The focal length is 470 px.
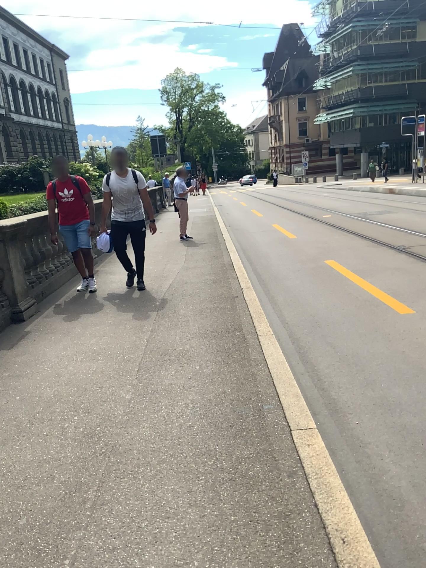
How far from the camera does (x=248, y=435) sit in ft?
8.95

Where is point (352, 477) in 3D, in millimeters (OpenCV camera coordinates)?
(717, 1015, 2395)

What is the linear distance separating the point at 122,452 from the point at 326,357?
2089 millimetres

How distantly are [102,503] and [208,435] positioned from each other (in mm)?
764

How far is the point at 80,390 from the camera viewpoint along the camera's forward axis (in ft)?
11.5

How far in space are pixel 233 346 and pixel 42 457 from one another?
2003 millimetres

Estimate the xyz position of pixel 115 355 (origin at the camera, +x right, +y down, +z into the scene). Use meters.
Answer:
(-0.86, 0.69, 4.20)

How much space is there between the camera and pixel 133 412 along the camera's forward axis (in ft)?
10.2

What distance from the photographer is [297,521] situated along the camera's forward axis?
200 centimetres

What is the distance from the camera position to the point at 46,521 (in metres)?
2.10

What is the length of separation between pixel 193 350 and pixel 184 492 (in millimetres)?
1983

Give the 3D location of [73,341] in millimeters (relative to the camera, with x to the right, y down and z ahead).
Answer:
(-1372, 632, 4648)

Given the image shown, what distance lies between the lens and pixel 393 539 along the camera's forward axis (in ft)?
6.51

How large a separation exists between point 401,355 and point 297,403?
148 cm

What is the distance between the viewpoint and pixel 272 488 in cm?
223

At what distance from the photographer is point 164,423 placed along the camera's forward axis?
293 centimetres

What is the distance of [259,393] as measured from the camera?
129 inches

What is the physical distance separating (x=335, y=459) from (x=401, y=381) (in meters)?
1.22
